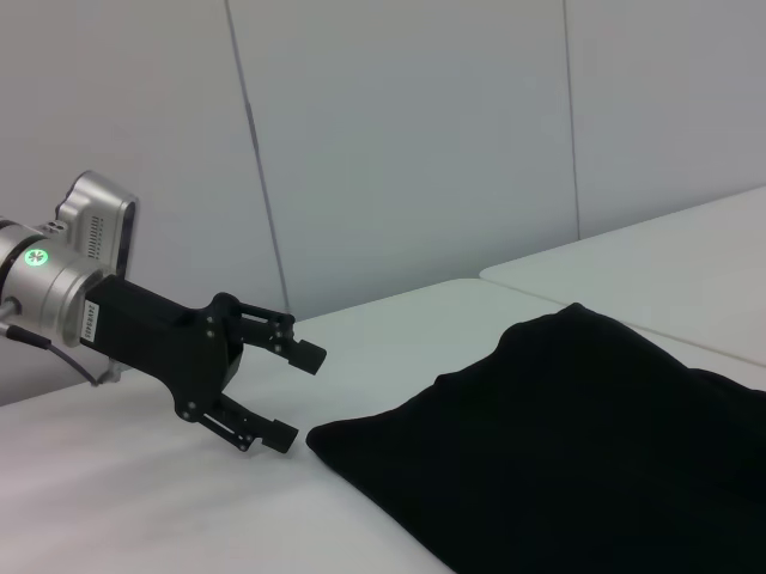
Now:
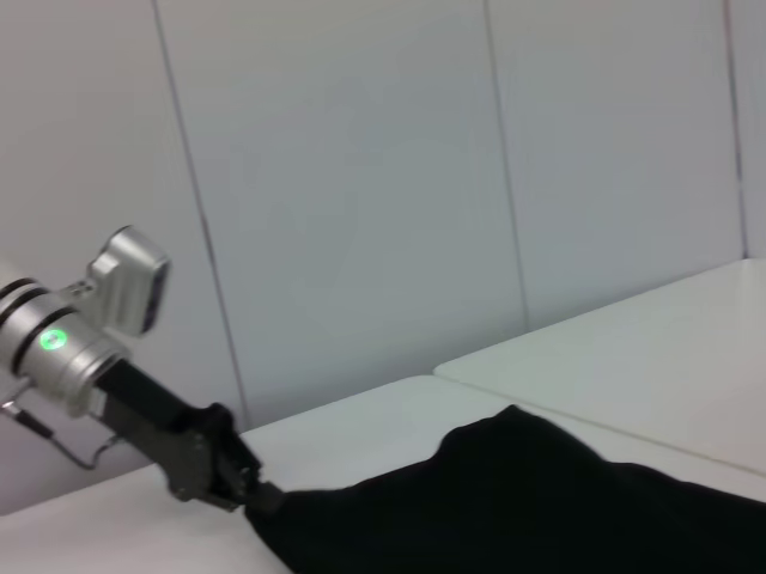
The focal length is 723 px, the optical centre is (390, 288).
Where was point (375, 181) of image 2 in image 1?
[426, 72]
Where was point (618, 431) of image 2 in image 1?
[675, 337]
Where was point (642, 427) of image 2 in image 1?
[701, 335]
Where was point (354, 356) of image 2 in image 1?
[398, 258]
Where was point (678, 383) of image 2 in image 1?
[740, 292]
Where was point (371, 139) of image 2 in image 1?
[424, 25]
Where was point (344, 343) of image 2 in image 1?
[388, 244]
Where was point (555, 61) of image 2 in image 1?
out of view
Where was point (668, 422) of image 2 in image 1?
[729, 331]
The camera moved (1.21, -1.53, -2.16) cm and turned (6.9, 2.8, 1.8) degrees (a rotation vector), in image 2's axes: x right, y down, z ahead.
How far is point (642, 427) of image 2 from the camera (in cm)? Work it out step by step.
In image 1: (701, 335)
Lens distortion: small
With the camera's turn undone = (701, 335) rotated by (-6.9, -2.8, -1.8) degrees = (667, 412)
Parallax in x = 667 - 642 = 25 px
Pixels from centre = 667 - 390 = 277 px
Depth = (focal length * move right - pixels from centre * move ahead) / parallax = (723 * 1.21 - 277 * (-2.16)) / 25 = (874.83 - (-598.32)) / 25 = 1473.15 / 25 = 58.9 cm
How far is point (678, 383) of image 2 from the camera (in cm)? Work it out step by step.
In image 1: (740, 292)
Lens distortion: small
With the camera's turn undone = (740, 292) rotated by (-6.9, -2.8, -1.8) degrees = (701, 368)
Parallax in x = 701 - 678 = 23 px
Pixels from centre = 701 - 390 = 311 px
Depth = (focal length * move right - pixels from centre * move ahead) / parallax = (723 * 1.21 - 311 * (-2.16)) / 23 = (874.83 - (-671.76)) / 23 = 1546.59 / 23 = 67.2 cm
